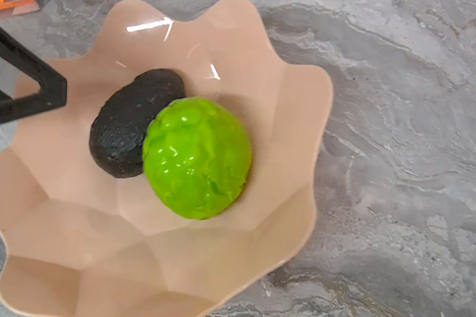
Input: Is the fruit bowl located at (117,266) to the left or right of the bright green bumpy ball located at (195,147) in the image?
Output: left
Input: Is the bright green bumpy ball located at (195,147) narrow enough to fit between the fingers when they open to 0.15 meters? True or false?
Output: true
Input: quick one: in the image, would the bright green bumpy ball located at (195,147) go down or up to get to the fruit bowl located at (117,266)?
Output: down
